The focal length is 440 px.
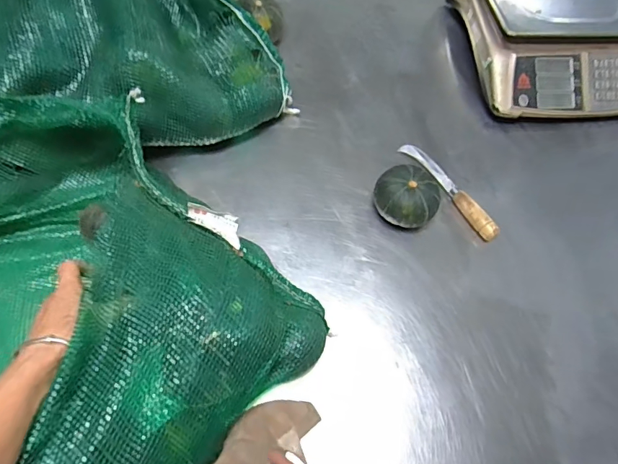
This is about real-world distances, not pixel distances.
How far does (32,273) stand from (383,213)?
1.559ft

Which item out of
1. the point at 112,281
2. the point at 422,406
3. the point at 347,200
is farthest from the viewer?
the point at 347,200

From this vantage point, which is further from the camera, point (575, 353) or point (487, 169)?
point (487, 169)

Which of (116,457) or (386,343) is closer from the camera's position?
(116,457)

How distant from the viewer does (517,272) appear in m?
0.628

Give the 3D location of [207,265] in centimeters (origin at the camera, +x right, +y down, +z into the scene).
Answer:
(-10.9, 3.5, 48.5)

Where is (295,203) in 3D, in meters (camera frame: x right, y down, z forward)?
(-0.019, -0.043, 0.661)

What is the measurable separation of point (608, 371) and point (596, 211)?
240 millimetres

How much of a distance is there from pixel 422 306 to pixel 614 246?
1.027ft

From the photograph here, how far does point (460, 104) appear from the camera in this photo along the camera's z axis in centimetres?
77.4

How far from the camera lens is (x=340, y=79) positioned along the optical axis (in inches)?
30.51

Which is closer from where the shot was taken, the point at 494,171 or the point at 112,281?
the point at 112,281

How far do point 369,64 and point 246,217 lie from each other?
1.253 feet

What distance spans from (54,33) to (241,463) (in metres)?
0.577

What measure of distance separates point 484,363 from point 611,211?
334 millimetres

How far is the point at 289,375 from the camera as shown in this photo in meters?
0.501

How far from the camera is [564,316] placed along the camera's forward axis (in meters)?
0.607

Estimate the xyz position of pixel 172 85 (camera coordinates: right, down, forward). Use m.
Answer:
(-0.185, -0.201, 0.605)

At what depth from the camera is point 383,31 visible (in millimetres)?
833

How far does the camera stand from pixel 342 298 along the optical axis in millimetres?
600

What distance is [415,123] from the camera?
29.32 inches

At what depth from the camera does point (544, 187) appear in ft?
2.277

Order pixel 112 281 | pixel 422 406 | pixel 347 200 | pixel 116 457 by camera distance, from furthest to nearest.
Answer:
1. pixel 347 200
2. pixel 422 406
3. pixel 112 281
4. pixel 116 457
